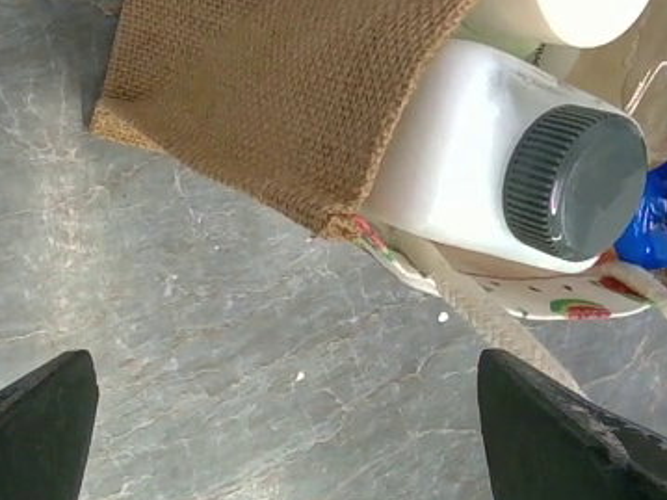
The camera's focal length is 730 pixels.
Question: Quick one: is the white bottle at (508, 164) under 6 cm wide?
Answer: yep

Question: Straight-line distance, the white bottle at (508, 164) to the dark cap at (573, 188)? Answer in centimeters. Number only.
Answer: 1.5

